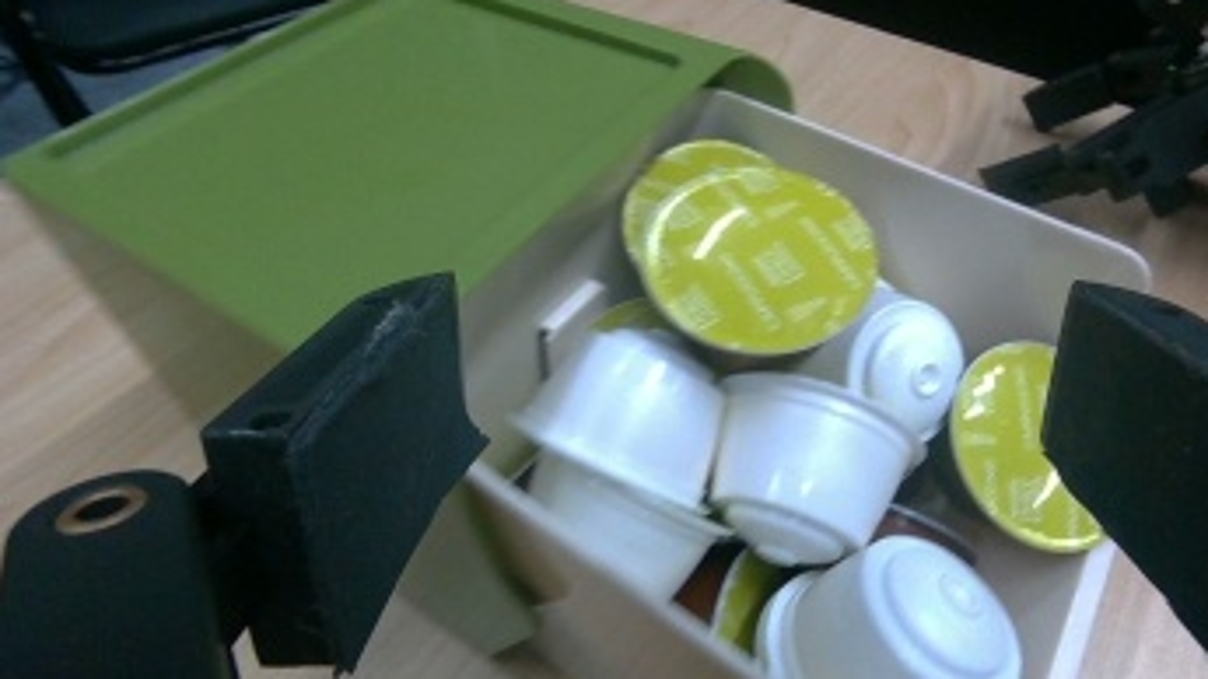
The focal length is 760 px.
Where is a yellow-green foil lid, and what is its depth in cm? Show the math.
Position in the image: (1010, 474)
Edges: (989, 352), (1042, 548)
Span in the image = √((1042 − 989)² + (548 − 352)²) = 203 px
True span ≈ 4.9 cm
Distance from the camera = focal length × true span / span in the image = 760 × 4.9 / 203 = 18.3 cm
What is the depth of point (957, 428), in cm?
18.9
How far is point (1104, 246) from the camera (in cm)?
18.4
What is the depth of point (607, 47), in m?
0.221
